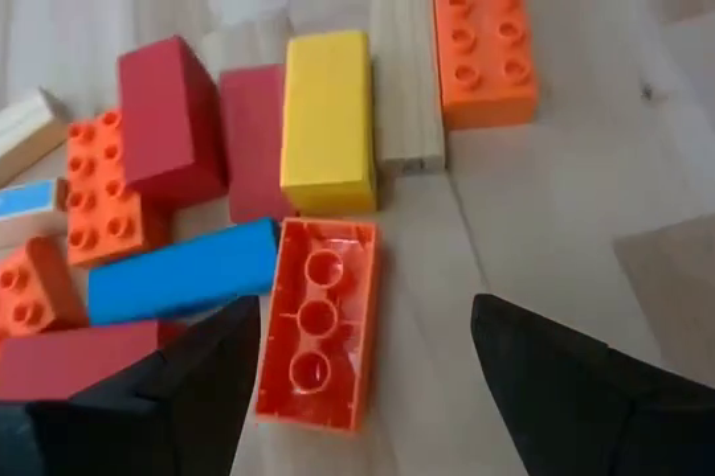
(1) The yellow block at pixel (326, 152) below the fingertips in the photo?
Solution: no
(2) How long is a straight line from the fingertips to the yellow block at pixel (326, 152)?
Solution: 5.8 cm
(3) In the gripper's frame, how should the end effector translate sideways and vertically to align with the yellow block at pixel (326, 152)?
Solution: left 1.0 cm, up 3.5 cm
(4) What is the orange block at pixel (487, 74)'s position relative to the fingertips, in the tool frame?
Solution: right 4.6 cm, up 5.9 cm, forward 6.3 cm
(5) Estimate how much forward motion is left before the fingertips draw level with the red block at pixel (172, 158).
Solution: 5.8 cm
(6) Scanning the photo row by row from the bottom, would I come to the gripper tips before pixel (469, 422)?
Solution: no
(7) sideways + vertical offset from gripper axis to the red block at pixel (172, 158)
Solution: left 6.5 cm, up 3.1 cm
